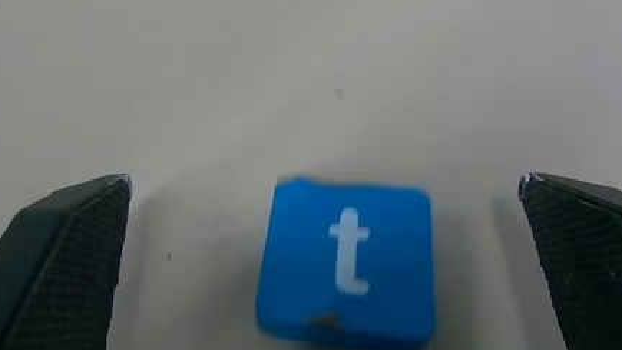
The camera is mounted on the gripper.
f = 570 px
1. Is the width of the blue block at (348, 250) above 49 mm? True or false?
false
